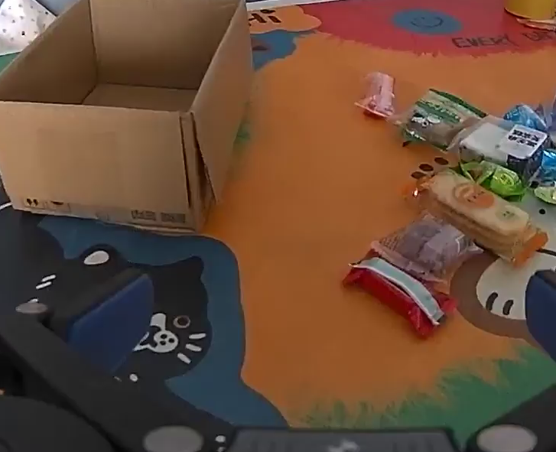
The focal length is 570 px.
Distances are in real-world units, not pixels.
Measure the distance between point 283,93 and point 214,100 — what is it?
0.595ft

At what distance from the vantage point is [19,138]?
0.344m

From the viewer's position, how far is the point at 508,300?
0.342 m

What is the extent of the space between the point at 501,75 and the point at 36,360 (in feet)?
1.961

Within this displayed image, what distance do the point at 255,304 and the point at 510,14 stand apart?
615mm

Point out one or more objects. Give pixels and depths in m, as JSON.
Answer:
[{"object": "open cardboard box", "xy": [119, 120], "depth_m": 0.326}]

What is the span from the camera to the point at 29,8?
87.5 cm

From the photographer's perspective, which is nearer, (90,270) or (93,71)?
(90,270)

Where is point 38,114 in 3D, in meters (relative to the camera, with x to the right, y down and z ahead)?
(-0.151, -0.065, 0.331)

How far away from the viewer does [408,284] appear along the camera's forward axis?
0.331 metres

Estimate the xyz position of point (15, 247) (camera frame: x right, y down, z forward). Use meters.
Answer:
(-0.187, 0.020, 0.376)

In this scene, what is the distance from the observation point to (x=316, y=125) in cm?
49.3

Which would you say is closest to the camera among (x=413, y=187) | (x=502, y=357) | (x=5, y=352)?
(x=5, y=352)

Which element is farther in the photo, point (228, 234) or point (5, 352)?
point (228, 234)

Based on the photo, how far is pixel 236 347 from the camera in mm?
322

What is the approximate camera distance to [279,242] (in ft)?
1.267

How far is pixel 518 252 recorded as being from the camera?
0.353m

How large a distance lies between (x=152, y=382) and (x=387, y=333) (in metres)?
0.137
